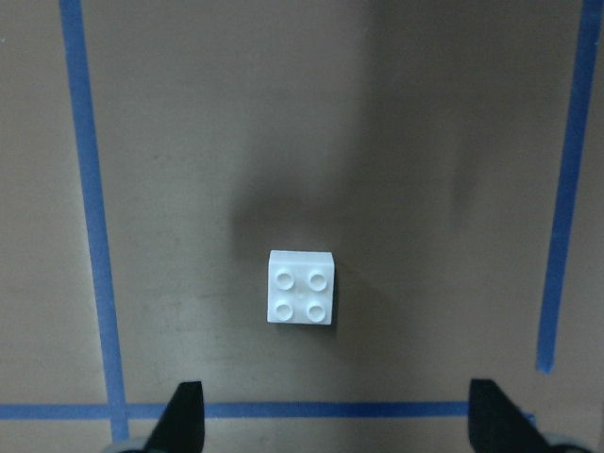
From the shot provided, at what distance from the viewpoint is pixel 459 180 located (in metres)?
0.220

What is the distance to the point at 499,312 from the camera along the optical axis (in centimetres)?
23.7

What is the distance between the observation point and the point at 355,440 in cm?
25.5

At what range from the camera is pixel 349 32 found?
20.4 cm

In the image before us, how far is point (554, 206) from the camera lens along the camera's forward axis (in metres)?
0.223

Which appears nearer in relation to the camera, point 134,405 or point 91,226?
point 91,226

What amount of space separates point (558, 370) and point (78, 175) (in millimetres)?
279

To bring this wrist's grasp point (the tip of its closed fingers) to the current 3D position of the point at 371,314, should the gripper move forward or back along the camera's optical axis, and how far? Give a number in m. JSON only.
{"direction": "forward", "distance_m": 0.077}

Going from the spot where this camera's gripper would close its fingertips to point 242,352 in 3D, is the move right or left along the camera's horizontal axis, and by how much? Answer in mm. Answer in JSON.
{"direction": "left", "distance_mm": 47}

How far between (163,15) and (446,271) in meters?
0.188

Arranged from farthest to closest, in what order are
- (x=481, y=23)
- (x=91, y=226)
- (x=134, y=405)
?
1. (x=134, y=405)
2. (x=91, y=226)
3. (x=481, y=23)

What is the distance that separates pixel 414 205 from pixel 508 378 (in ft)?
0.380

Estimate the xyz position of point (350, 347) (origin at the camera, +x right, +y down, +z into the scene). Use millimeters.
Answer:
(26, 66, 242)

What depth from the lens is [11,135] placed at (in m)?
0.214

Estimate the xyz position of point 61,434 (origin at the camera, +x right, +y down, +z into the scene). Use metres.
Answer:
(-0.141, 0.120, 0.253)

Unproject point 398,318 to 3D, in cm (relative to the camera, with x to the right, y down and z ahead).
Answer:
(5.1, 4.9, 23.8)

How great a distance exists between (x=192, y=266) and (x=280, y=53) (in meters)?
0.116

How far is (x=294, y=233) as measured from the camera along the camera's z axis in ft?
0.745

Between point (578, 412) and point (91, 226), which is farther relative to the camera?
point (578, 412)

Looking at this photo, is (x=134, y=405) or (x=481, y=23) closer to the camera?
(x=481, y=23)

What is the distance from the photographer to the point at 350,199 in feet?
0.730

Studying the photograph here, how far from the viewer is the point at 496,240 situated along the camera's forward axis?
228 millimetres

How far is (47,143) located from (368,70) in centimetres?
16.0

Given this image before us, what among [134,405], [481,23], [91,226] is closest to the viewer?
[481,23]

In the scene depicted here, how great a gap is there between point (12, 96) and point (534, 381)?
31.2cm

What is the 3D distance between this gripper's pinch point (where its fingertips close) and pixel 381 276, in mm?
84

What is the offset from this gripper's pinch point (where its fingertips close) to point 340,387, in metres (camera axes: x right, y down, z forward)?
(0.008, 0.032, 0.087)
